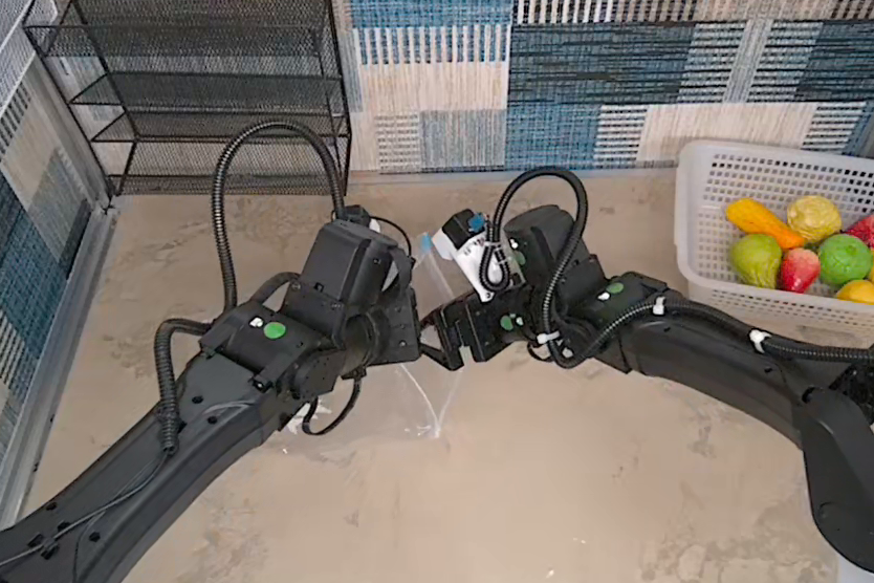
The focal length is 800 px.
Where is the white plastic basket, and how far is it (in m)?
(862, 235), 1.079 m
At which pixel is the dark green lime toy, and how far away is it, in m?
(844, 259), 1.041 m
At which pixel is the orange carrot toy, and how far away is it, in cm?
(748, 215), 111.9 cm
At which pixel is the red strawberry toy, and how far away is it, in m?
(800, 267), 1.038 m
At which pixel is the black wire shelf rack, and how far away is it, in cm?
(186, 76), 111.2 cm
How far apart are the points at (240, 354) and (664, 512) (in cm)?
56.4
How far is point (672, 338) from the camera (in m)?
0.624
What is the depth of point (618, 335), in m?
0.664
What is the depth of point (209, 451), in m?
0.500
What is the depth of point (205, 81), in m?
1.121
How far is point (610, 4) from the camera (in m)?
1.047
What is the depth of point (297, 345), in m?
0.550
